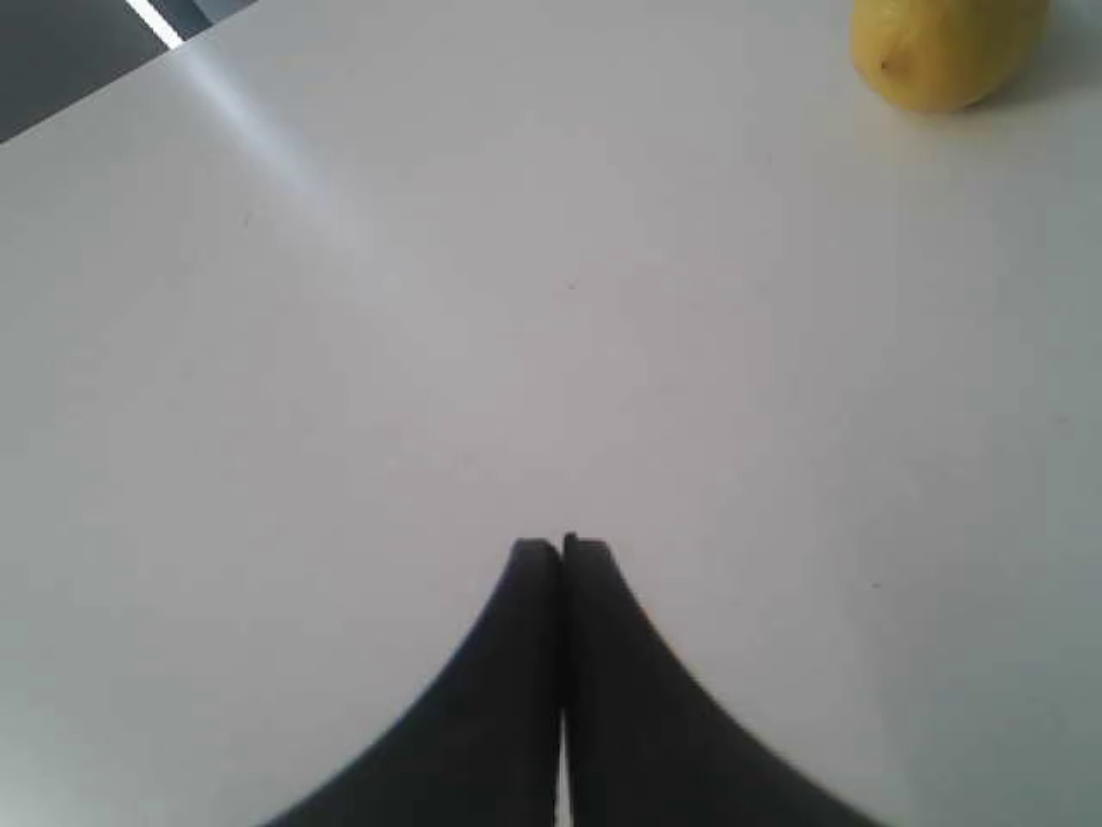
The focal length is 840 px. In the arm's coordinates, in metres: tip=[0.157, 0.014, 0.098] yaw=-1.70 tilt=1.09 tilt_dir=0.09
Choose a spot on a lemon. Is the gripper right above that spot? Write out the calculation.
Lemon: at (947, 49)
Going straight down, the gripper lands at: (733, 783)
Offset right in the picture ≈ 0.099 m
Offset up in the picture ≈ 0.189 m
Picture right, in the arm's axes = (cos(yaw), sin(yaw)) = (cos(-1.70), sin(-1.70)) = (-0.129, -0.992)
Picture up, in the arm's axes = (-sin(yaw), cos(yaw)) = (0.992, -0.129)
Move = offset right × picture right + offset up × picture up = 0.099 × (-0.129, -0.992) + 0.189 × (0.992, -0.129) = (0.175, -0.123) m
New position = tip + move = (0.157, 0.014) + (0.175, -0.123) = (0.332, -0.109) m
Length of the move = √(0.175² + (-0.123)²) = 0.214 m
Lined up (within 0.02 m)? 0.214 ≥ 0.02, so no
